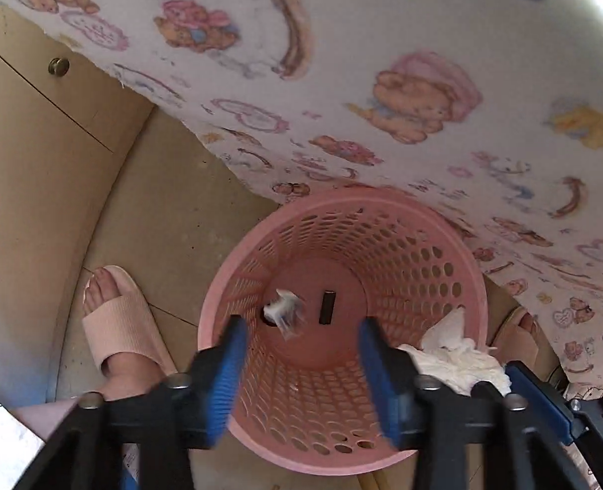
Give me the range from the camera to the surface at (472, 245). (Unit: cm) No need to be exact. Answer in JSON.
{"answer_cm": 27}
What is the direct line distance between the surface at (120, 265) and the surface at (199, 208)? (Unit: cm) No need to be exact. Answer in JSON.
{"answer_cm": 15}
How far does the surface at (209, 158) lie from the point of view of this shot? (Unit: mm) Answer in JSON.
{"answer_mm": 423}
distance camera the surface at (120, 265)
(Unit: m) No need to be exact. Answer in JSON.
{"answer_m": 0.40}
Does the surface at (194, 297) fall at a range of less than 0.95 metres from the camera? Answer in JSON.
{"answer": true}
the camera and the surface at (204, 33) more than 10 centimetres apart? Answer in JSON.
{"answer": false}
